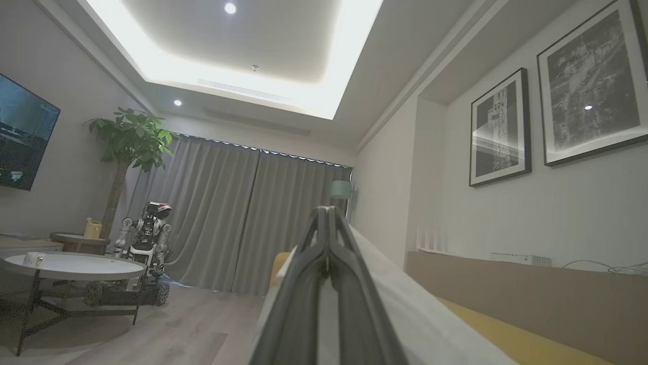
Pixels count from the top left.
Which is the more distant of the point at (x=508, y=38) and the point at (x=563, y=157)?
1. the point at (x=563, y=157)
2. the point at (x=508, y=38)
2
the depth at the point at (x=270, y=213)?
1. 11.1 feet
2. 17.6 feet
1
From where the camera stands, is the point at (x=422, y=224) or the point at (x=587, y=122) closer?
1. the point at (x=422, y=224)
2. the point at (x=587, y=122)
2
